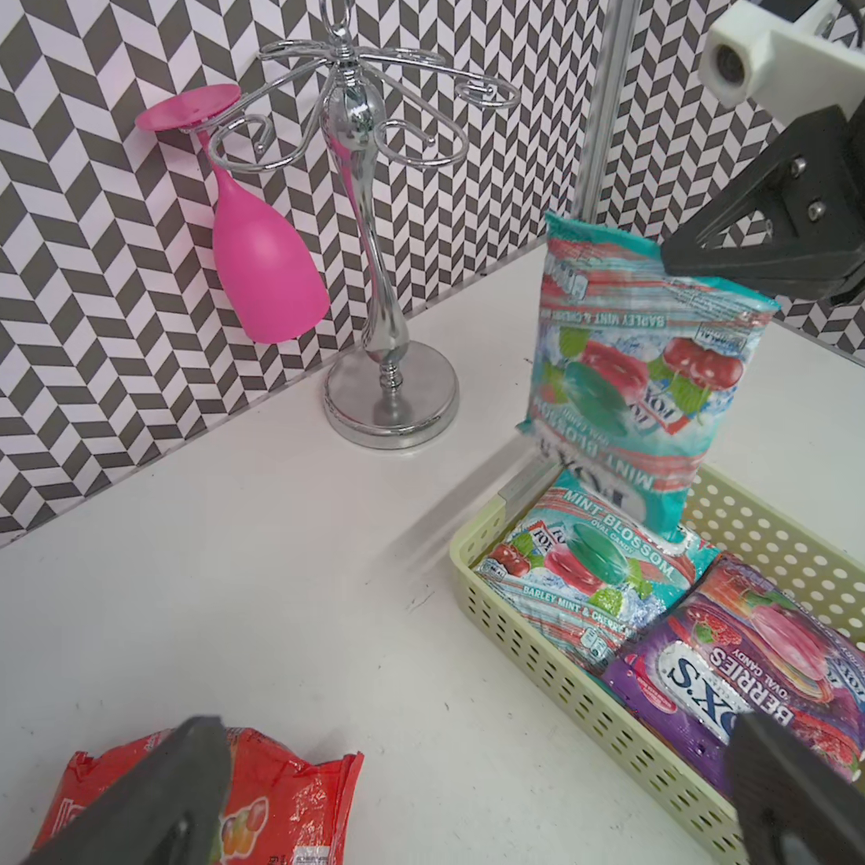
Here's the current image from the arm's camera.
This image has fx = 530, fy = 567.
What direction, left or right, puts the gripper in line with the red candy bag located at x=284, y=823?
Left.
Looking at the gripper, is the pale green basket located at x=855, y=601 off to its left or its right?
Right.
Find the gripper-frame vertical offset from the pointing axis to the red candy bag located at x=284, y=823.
Down: 24.0 cm.
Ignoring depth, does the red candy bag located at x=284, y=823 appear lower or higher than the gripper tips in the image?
Lower.
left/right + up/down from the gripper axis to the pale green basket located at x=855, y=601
Right: 29.9 cm, down: 19.6 cm.
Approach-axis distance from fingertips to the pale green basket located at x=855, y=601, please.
23.1 cm.
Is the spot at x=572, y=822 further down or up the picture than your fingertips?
Down.
